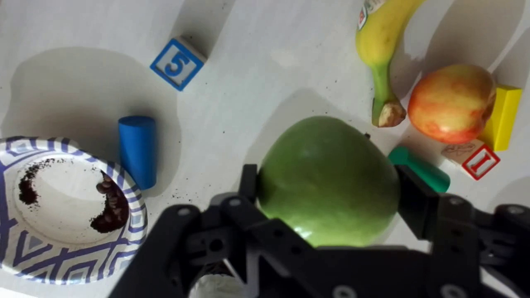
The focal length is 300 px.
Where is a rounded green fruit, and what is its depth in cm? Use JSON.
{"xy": [326, 191], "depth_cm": 13.7}
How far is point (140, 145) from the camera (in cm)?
25.5
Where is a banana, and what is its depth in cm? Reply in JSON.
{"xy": [375, 46], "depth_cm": 23.9}
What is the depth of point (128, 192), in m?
0.258
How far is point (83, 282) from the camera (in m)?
0.286
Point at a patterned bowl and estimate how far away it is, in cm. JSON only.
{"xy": [62, 217], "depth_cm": 29.9}
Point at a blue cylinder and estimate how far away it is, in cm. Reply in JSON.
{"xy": [139, 153], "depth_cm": 25.7}
